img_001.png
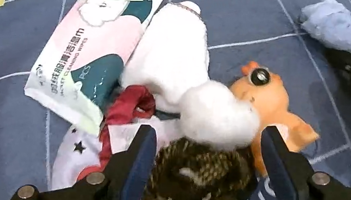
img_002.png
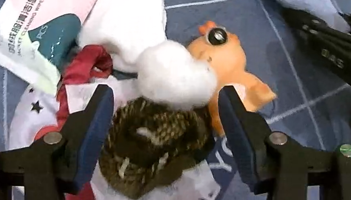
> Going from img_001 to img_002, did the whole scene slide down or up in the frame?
Up
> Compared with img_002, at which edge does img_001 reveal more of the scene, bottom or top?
Top
